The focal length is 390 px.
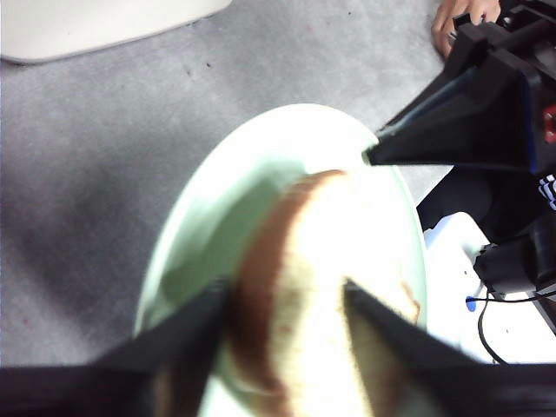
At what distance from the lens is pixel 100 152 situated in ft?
1.005

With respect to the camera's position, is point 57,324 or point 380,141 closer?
point 380,141

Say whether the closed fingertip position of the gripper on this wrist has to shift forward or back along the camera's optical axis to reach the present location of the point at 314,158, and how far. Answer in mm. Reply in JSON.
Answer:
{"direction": "forward", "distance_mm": 51}

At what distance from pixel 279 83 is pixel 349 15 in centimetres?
18.7

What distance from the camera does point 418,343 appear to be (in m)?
0.086

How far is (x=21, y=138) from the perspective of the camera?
28.1cm

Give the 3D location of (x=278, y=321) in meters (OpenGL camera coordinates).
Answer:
(-0.002, -0.033, -0.115)

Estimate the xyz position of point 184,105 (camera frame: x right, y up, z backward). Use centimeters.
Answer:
(-9.0, 9.4, -35.7)

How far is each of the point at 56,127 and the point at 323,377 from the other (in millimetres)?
274

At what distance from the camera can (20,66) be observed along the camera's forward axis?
295 mm

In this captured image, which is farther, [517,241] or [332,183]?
[517,241]

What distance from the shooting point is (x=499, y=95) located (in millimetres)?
170

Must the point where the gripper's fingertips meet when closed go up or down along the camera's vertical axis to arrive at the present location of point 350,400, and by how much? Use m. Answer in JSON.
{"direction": "down", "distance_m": 0.039}

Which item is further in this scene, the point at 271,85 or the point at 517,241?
the point at 517,241

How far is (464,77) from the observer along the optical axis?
192 mm

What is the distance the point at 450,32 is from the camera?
60.0 centimetres

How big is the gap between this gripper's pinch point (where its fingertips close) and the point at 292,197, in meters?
0.031

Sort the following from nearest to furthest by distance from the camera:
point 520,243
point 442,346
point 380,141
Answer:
point 442,346 < point 380,141 < point 520,243

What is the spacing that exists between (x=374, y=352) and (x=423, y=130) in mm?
120

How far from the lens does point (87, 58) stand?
0.323 metres

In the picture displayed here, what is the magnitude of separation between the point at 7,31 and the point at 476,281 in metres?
0.516

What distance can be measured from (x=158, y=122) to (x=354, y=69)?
27.4cm

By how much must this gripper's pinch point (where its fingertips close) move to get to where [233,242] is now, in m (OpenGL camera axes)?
(-0.019, 0.014, -0.013)

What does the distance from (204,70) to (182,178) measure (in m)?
0.117

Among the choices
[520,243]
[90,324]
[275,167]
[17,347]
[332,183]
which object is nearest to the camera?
[332,183]

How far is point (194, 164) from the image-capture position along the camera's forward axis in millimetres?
343

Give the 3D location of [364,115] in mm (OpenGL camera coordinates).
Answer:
(98, 115, -484)
